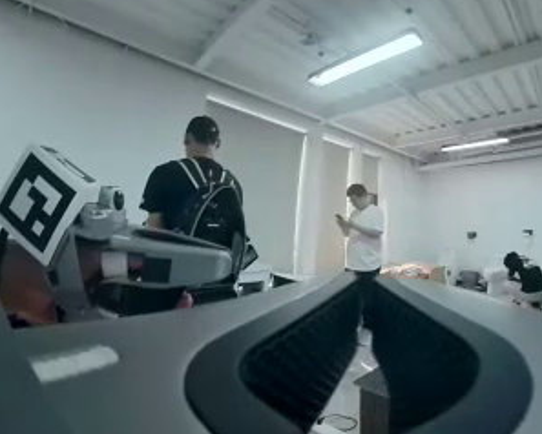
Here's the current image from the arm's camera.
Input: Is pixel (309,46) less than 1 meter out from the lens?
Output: no
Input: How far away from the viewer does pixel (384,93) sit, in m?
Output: 2.814
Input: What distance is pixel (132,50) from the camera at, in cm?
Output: 253.7
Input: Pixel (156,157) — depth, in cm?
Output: 281.2
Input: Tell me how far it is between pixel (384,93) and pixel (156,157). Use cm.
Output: 260.0
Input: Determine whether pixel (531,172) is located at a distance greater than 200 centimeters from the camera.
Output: yes
